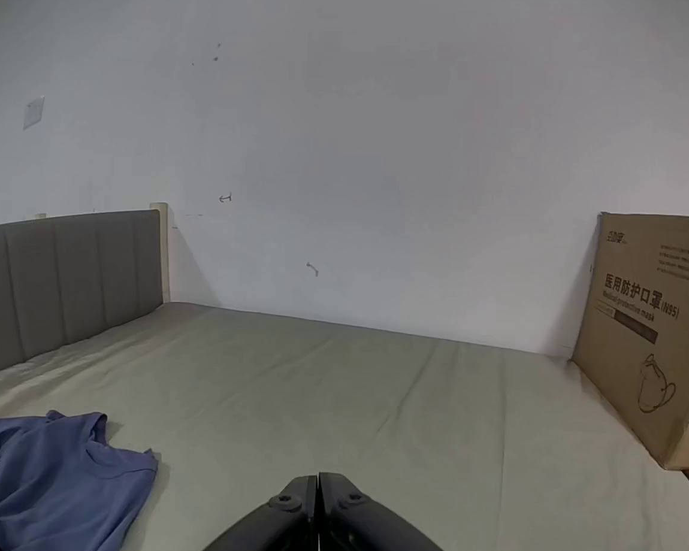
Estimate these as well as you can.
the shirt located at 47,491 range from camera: 26.8 centimeters
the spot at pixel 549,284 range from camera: 98.6 centimeters
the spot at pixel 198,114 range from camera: 111.5 centimeters
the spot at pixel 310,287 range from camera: 114.0 centimeters
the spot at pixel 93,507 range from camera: 27.4 centimeters
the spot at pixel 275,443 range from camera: 47.5 centimeters
